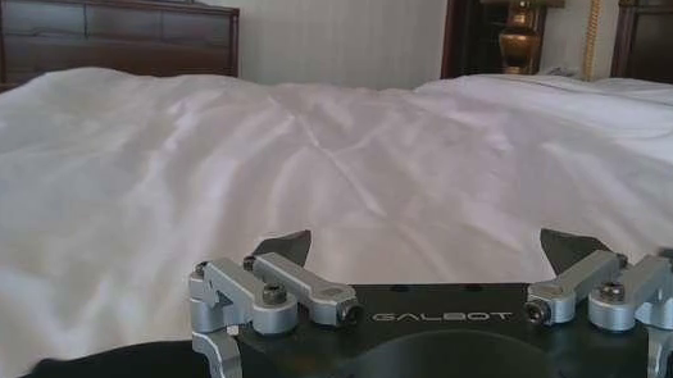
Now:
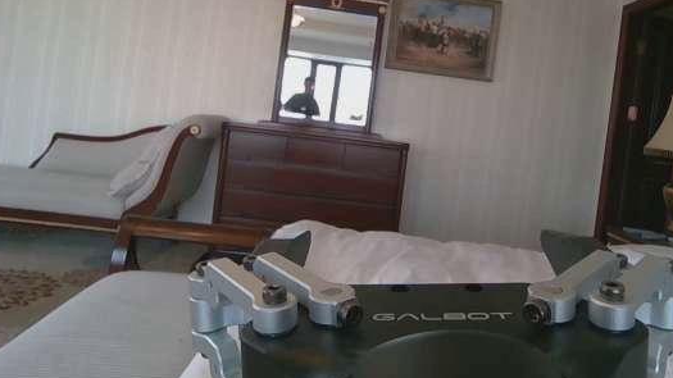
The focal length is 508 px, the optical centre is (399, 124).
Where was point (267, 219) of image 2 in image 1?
hidden
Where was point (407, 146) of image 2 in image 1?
[236, 12]
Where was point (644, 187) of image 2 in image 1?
[482, 47]
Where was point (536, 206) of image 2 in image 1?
[382, 74]
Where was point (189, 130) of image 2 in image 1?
out of view
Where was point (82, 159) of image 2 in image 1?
out of view
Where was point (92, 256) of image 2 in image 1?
out of view
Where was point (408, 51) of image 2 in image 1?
out of view
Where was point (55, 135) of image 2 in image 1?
out of view
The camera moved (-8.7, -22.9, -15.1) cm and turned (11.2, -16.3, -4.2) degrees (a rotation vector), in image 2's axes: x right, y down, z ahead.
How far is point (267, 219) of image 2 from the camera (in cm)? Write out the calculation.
Match in image 1: hidden, so can't triangulate
Estimated depth ≈ 309.2 cm
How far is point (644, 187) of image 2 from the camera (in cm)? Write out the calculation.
Match in image 1: (482, 47)
Lens distortion: small
Corrected for the turn = (482, 47) rotated by (-11.2, 16.3, 4.2) degrees = (643, 157)
Shift in y = 157 − 187 = -30 px
Pixels from centre = 157 − 124 = 33 px
Depth = (focal length × move down − pixels from centre × move ahead) / shift = (508 × (-22.9) − 33 × (-15.1)) / (-30) = (-11633.2 − (-498.3)) / (-30) = -11134.9 / (-30) = 371.2 cm
